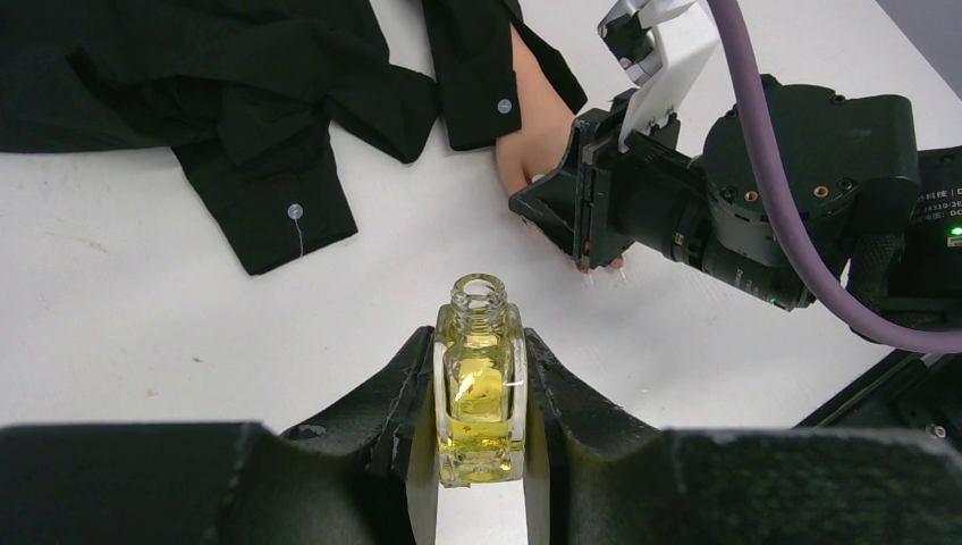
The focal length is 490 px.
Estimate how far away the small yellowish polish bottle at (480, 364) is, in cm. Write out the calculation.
Actual span ~ 5.0 cm
Edges: (480, 274), (480, 483)
Apparent span = 483 - 274 = 209 px
Depth = focal length * actual span / apparent span = 490 * 5.0 / 209 = 11.7 cm
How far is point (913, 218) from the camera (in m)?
0.21
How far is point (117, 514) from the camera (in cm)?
3.0
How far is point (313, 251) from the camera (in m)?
0.38
